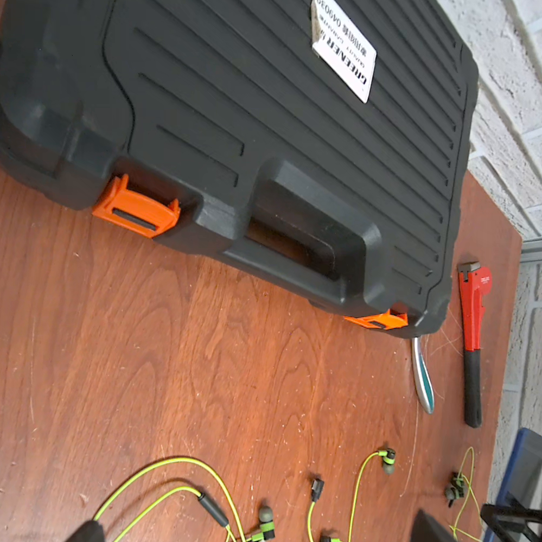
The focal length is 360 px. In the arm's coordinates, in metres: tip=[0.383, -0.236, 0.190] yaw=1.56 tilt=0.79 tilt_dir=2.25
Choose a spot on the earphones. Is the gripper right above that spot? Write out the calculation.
Earphones: at (215, 511)
Where the gripper would land: (93, 406)
Gap right in the picture ≈ 0.086 m
Gap up in the picture ≈ -0.085 m
Picture right, in the arm's axes = (cos(yaw), sin(yaw)) = (cos(1.56), sin(1.56)) = (0.011, 1.000)
Picture up, in the arm's axes = (-sin(yaw), cos(yaw)) = (-1.000, 0.011)
Move = gap right * picture right + gap up * picture up = 0.086 * (0.011, 1.000) + (-0.085) * (-1.000, 0.011) = (0.086, 0.085) m
Goal = tip + move = (0.383, -0.236) + (0.086, 0.085) = (0.469, -0.151) m
Length of the move = sqrt(0.086^2 + 0.085^2) = 0.121 m
Lined up (within 0.02 m)? 0.121 >= 0.02, so no
